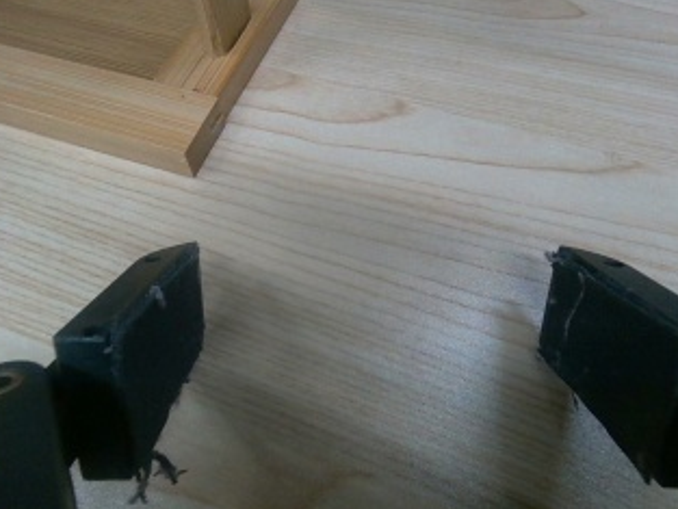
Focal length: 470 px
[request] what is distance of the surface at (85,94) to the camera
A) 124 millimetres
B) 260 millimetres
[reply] A) 124 millimetres
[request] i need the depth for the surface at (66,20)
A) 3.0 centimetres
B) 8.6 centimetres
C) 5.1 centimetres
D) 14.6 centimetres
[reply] D) 14.6 centimetres
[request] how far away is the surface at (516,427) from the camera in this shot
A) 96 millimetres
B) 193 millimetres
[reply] A) 96 millimetres
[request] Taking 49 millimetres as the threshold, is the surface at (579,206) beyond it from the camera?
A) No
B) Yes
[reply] B) Yes
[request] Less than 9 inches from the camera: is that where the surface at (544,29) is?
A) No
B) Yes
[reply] B) Yes
